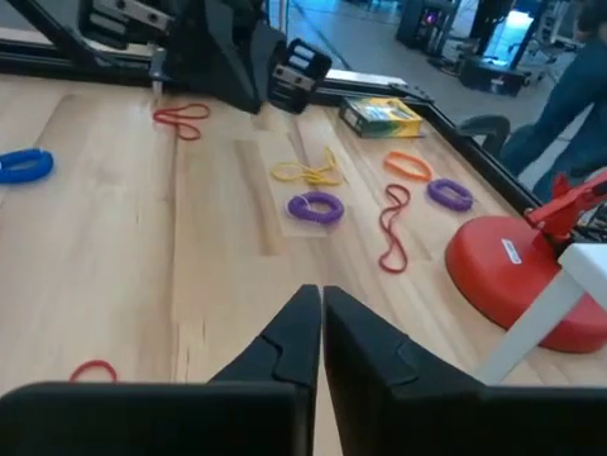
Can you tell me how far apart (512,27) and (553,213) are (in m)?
4.346

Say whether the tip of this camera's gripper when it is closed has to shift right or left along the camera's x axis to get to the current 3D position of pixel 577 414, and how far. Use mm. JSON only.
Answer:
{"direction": "right", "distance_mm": 17}

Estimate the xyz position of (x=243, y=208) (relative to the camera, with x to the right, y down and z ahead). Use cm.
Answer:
(-5.7, -1.8, 38.3)

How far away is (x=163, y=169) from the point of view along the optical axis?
0.407 m

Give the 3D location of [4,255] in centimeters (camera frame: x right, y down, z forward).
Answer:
(-21.3, 1.9, 28.2)

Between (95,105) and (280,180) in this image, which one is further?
(95,105)

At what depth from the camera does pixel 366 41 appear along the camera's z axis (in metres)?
4.356

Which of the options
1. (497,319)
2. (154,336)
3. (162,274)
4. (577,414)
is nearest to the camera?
(577,414)

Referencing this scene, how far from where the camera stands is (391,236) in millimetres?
396

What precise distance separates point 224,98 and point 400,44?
4.810 metres

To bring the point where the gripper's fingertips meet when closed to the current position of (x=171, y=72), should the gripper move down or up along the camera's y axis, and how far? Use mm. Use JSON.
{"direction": "up", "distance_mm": 124}

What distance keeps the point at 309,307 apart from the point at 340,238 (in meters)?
0.290

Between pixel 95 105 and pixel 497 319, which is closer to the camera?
pixel 497 319

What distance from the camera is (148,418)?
1.36 inches

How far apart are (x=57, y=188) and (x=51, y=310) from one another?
140mm

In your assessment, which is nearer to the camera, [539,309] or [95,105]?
[539,309]

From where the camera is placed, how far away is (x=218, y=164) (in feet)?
1.425

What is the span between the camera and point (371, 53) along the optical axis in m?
3.996

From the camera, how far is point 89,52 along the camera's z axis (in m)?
0.516

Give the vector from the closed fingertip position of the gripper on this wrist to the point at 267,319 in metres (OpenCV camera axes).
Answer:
(-0.032, 0.045, 0.178)

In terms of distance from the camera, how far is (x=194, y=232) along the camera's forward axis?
13.51 inches

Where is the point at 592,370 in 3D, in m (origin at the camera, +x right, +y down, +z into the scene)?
(0.218, 0.108, 0.315)

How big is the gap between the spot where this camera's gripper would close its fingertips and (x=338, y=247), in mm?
258

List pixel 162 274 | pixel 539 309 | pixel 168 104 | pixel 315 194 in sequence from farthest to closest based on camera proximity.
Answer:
pixel 168 104 → pixel 315 194 → pixel 162 274 → pixel 539 309

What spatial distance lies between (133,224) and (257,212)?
0.110 m

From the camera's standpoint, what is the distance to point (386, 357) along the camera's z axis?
67 millimetres

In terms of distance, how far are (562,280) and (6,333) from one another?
30.3cm
